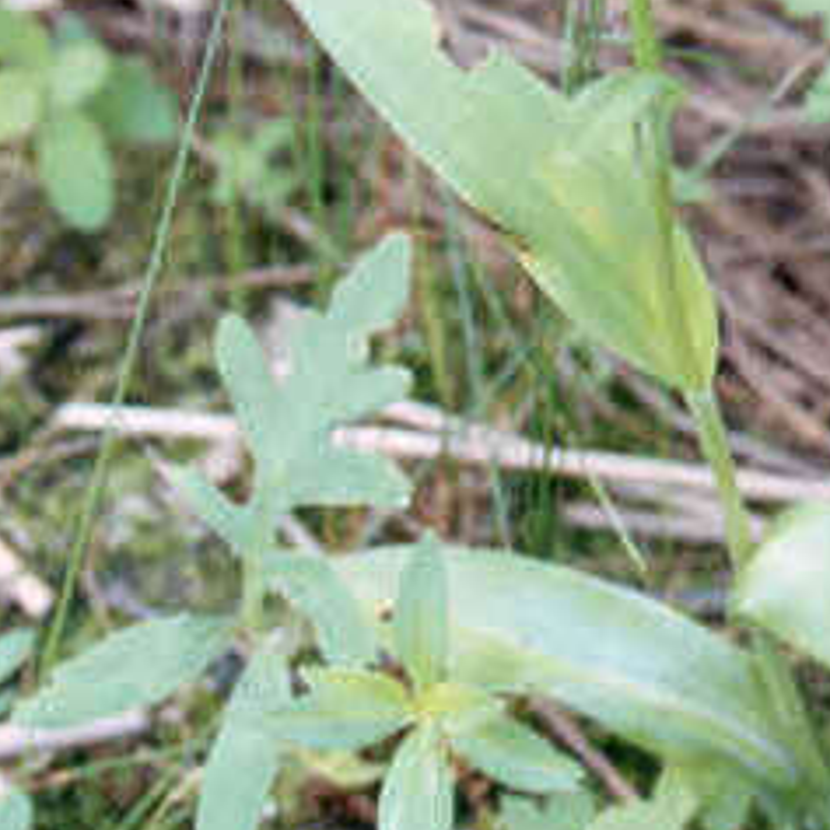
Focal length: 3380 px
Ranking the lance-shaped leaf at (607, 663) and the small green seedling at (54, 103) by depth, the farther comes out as the small green seedling.
